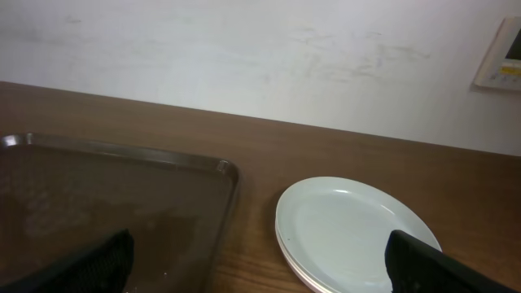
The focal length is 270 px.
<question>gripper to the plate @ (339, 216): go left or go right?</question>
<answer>For the plate @ (339, 216), it's right.</answer>
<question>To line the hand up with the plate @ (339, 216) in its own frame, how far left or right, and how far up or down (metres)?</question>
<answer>It's 0.105 metres right and 0.157 metres down.</answer>
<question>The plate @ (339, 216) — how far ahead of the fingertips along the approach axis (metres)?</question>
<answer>The plate @ (339, 216) is 0.206 metres ahead.</answer>
